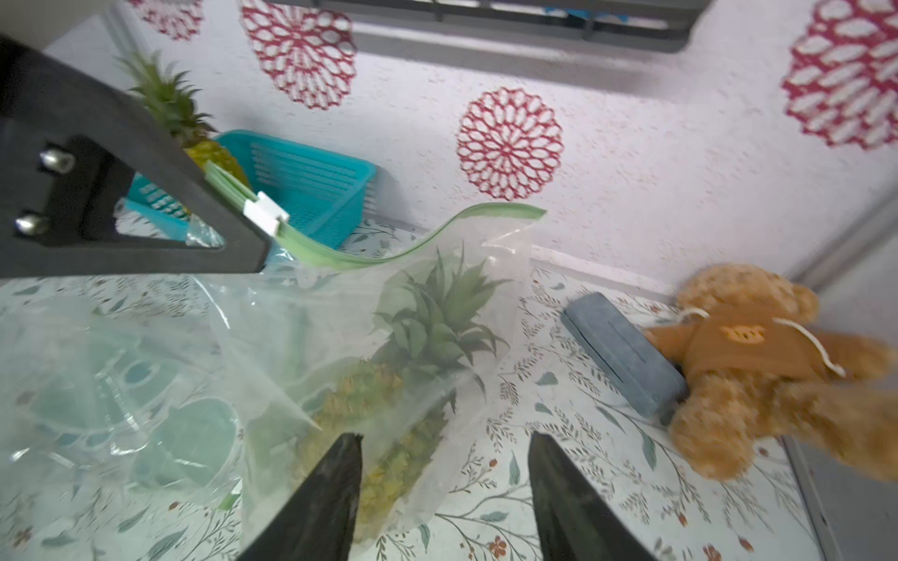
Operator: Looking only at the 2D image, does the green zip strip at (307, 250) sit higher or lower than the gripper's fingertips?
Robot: higher
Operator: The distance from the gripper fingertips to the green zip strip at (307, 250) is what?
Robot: 10.3 centimeters
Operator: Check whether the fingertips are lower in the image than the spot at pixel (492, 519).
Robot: no
